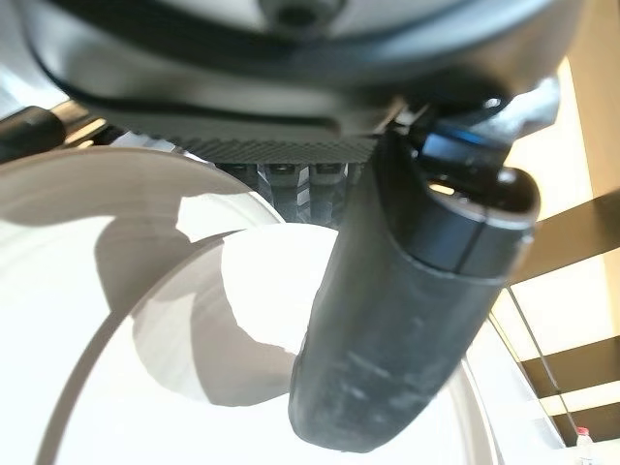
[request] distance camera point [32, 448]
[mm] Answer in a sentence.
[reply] The image puts point [32, 448] at a depth of 84 mm.
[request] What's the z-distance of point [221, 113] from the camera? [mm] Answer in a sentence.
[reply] The depth of point [221, 113] is 55 mm.
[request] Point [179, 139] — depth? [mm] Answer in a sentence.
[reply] The depth of point [179, 139] is 66 mm.
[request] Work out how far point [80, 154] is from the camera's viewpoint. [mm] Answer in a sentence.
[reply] The z-distance from the camera to point [80, 154] is 98 mm.
